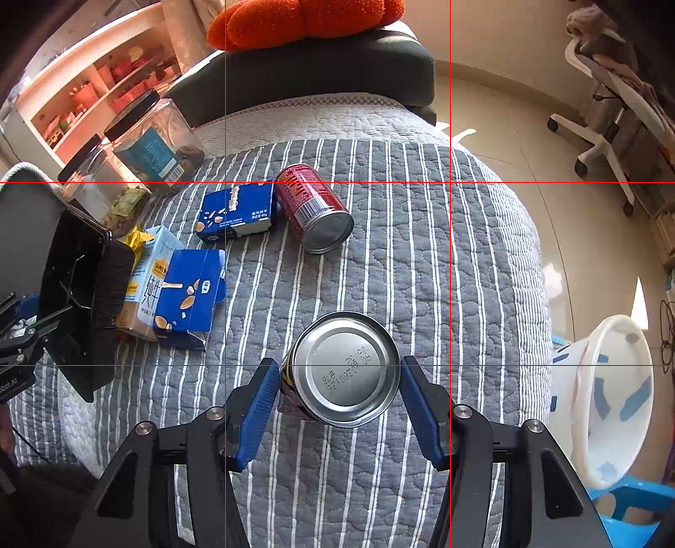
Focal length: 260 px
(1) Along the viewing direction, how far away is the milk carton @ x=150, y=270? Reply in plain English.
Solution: 0.213 meters or so.
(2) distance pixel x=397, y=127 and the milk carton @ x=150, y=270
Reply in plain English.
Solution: Around 0.353 meters, point to point.
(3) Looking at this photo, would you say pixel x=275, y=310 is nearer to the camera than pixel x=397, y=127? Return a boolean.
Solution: True
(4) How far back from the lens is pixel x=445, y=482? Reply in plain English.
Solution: I'd estimate 0.161 meters.
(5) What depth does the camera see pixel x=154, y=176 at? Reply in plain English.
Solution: Somewhere near 0.266 meters.
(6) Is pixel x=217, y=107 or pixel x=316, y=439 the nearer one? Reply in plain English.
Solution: Should be pixel x=316, y=439.
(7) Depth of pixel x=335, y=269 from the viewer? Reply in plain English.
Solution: 0.242 meters, roughly.
